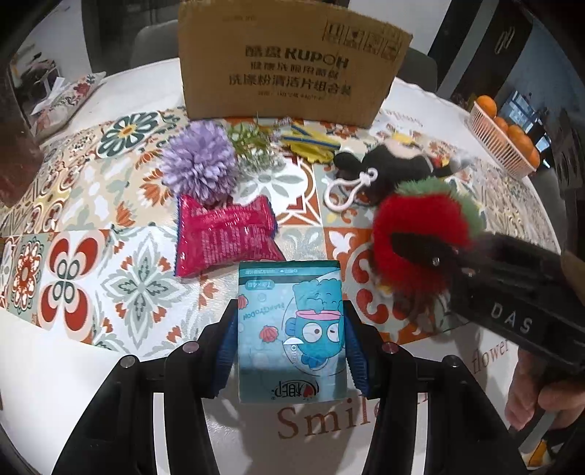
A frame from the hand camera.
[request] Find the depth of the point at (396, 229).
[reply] 12.8 cm
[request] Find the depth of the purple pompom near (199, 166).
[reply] 13.2 cm
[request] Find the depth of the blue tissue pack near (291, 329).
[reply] 9.5 cm
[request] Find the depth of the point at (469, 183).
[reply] 25.9 cm
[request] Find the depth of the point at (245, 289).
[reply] 10.3 cm
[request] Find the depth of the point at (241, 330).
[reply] 9.5 cm
